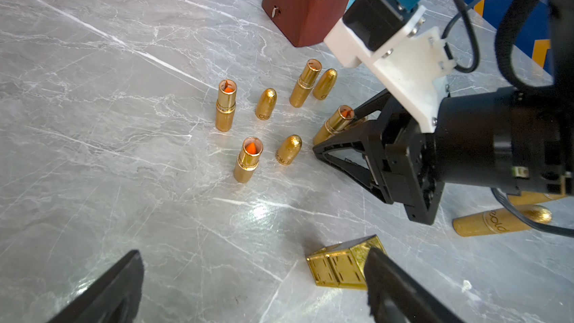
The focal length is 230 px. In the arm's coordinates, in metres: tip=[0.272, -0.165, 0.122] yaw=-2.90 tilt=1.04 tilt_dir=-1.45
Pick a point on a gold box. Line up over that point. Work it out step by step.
Gold box: pixel (334, 267)
Spot straight below the gripper: (229, 272)
Error right in the image ≈ 0.069 m
Error up in the image ≈ 0.000 m
Image right, in the arm's axes = (cos(yaw), sin(yaw)) = (cos(-2.90), sin(-2.90)) = (-0.971, -0.239)
Image up, in the arm's axes = (-sin(yaw), cos(yaw)) = (0.239, -0.971)
Move = error right * image right + error up * image up = 0.069 * (-0.971, -0.239) + 0.000 * (0.239, -0.971) = (-0.067, -0.016) m
Target = tip + move = (0.272, -0.165) + (-0.067, -0.016) = (0.205, -0.181) m
Distance to move = sqrt((-0.067)^2 + (-0.016)^2) = 0.069 m
Lined up to begin with (within 0.02 m)? 0.069 >= 0.02, so no
